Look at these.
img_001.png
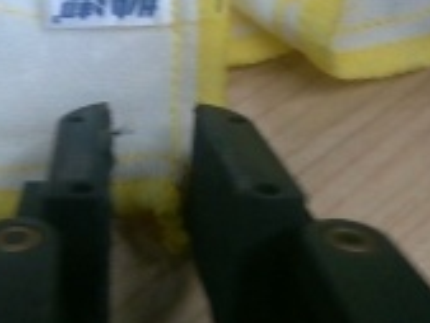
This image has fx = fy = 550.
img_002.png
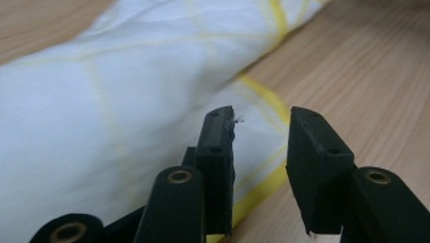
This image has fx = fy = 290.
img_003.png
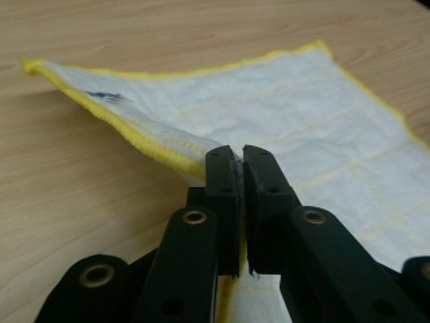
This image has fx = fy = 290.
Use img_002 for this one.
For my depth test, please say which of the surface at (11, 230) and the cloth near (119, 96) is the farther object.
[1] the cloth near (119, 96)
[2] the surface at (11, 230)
1
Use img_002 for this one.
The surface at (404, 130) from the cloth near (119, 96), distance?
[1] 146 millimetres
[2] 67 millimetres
1
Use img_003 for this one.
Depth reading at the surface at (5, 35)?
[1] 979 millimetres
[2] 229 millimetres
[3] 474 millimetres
2
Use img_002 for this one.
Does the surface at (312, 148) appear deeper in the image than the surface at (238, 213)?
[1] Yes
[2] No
2
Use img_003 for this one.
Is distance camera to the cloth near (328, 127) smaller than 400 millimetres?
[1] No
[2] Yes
2
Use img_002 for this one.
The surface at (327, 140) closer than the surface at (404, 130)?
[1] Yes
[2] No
1
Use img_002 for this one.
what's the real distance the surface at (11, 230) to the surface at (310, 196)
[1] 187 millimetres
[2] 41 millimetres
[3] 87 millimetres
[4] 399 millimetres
3
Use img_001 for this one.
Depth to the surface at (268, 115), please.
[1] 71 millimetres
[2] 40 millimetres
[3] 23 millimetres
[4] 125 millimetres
4
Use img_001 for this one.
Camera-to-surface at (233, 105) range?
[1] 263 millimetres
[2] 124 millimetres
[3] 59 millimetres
2
